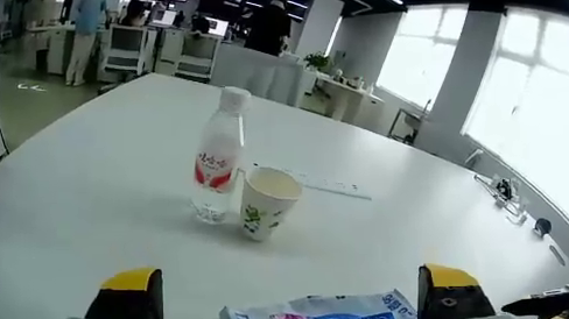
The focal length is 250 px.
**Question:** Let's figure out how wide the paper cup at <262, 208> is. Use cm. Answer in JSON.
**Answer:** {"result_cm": 5.8}

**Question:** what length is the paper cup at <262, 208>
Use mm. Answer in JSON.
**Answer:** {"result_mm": 92}

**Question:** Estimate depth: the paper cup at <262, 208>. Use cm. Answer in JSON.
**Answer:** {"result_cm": 28.1}

